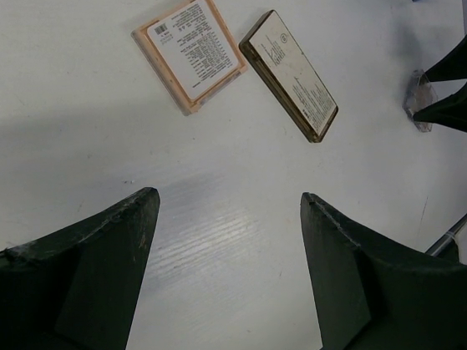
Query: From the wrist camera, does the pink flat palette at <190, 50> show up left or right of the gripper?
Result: Left.
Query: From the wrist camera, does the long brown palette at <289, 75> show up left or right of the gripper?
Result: Right.
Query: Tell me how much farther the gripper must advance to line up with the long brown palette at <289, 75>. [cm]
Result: 17.6 cm more.
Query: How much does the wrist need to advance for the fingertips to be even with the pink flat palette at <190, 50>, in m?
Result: Roughly 0.136 m ahead of the tips.
